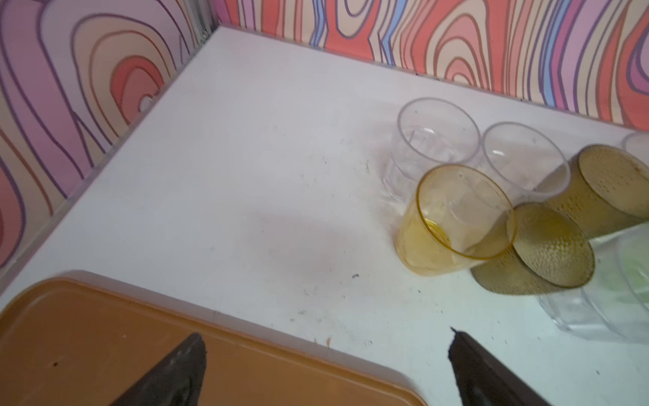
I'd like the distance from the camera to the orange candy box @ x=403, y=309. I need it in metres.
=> I don't see the orange candy box anywhere in the frame.
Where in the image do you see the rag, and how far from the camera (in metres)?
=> I don't see a rag.
